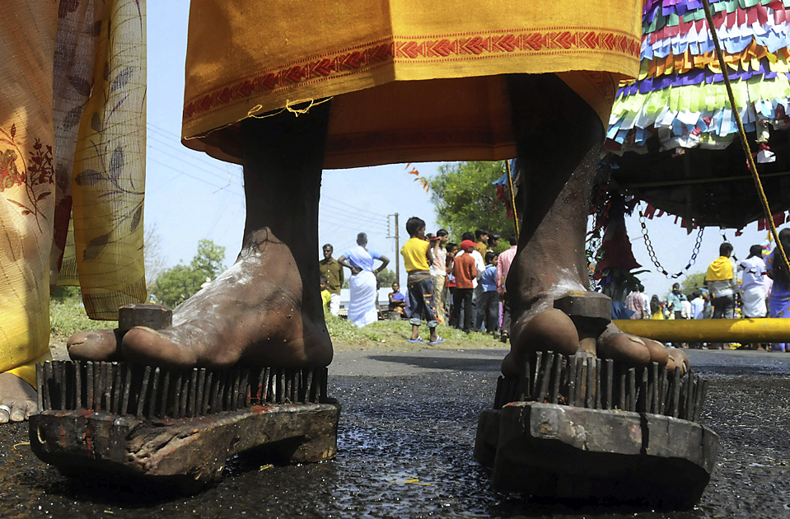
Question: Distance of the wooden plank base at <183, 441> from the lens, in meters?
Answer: It's 0.971 meters away.

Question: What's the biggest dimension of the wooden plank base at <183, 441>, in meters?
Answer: It measures roughly 0.270 meters.

